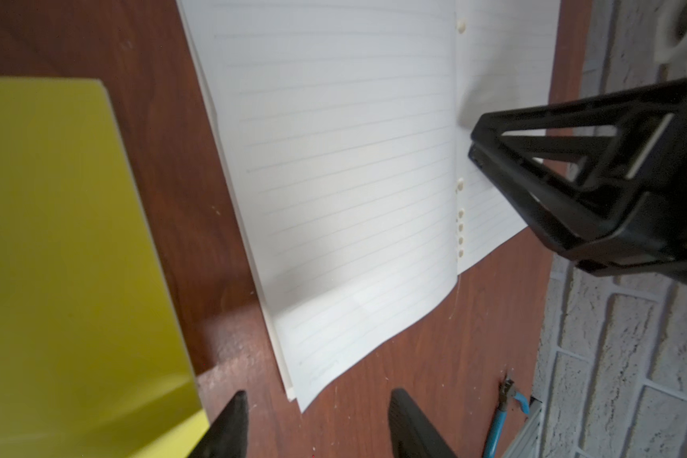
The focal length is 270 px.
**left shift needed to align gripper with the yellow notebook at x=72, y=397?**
Yes.

